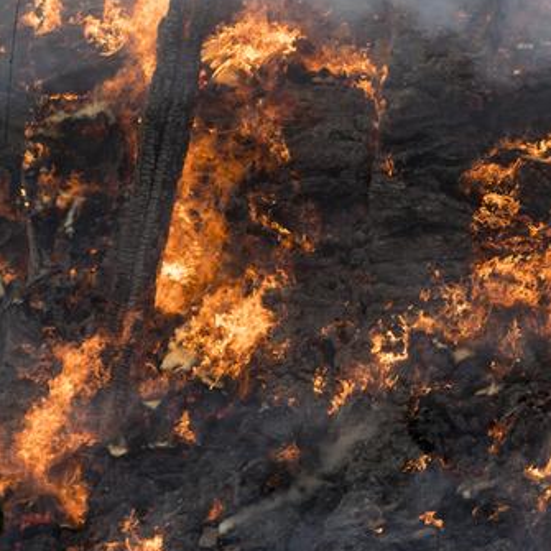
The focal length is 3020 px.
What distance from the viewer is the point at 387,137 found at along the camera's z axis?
1701 inches

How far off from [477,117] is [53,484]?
7.98 metres

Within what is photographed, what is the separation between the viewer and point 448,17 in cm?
4372

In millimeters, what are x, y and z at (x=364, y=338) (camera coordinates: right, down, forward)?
(1213, 854, 41285)

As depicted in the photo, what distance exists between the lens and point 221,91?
44.8m

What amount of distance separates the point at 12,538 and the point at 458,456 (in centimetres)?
598

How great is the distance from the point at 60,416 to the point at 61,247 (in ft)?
14.6

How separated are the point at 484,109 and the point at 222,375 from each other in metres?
5.28

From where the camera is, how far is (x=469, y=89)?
140ft

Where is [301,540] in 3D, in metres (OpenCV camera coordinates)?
(0.33, 3.31, 37.78)

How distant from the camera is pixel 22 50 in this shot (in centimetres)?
4812

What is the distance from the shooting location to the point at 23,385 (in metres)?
43.4

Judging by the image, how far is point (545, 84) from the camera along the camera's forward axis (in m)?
42.3

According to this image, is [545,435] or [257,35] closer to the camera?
[545,435]

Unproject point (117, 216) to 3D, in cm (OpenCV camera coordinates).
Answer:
(-239, -90, 4554)

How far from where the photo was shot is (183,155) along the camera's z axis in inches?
1625

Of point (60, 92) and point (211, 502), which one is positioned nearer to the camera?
point (211, 502)

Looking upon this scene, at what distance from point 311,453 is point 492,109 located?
601cm

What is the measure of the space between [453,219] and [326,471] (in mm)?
4751

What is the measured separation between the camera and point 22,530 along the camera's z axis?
130 ft
